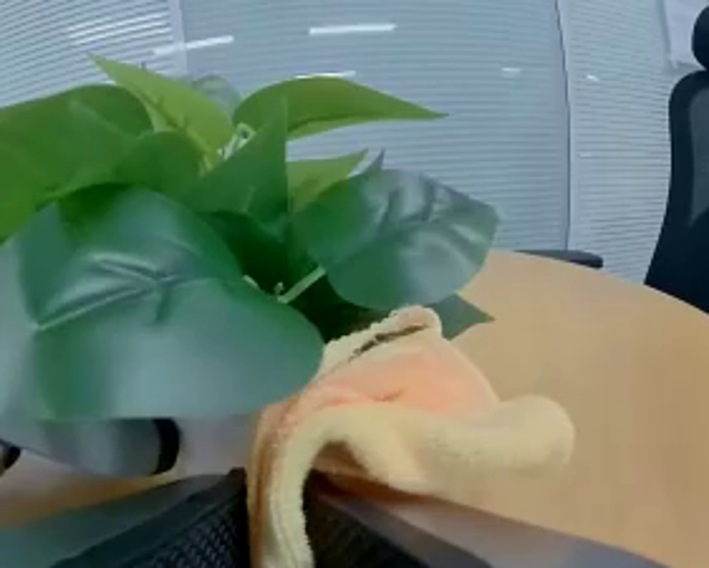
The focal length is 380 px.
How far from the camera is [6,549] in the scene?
43mm

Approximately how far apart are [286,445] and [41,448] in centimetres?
8.8

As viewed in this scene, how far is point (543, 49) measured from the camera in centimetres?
104.6

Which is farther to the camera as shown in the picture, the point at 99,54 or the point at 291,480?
the point at 99,54

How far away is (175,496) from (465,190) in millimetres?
1141

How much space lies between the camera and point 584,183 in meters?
1.195

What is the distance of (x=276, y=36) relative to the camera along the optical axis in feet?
2.877

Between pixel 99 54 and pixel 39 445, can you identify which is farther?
pixel 99 54

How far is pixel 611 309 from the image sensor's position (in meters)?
0.424

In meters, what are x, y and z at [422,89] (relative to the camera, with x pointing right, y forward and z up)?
(0.202, 1.004, 0.533)

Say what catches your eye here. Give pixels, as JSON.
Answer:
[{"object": "soft yellow cloth", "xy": [432, 407]}]

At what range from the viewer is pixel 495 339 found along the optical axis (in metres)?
0.377

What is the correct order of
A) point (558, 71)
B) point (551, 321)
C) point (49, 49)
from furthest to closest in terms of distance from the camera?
1. point (558, 71)
2. point (49, 49)
3. point (551, 321)

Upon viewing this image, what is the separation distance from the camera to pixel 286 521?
0.090m

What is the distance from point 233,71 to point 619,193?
131.3cm

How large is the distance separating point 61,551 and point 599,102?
5.039 feet

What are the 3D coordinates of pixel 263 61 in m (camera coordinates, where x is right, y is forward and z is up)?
(-0.217, 0.887, 0.581)

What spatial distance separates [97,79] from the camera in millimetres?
788
